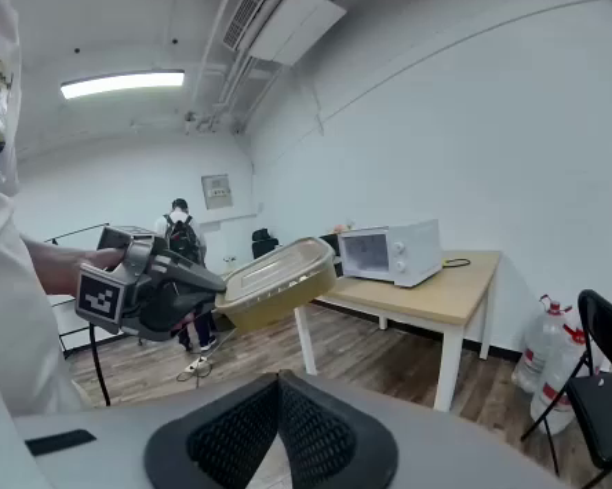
The point at column 368, row 98 lies at roughly 1.66 m from the camera.
The point at column 153, row 193 lies at roughly 2.73 m from the camera.
The point at column 297, row 204 lies at roughly 2.83 m from the camera.
The point at column 437, row 258 lies at roughly 0.89 m from the camera.
The point at column 470, row 251 lies at roughly 1.22 m from the camera.
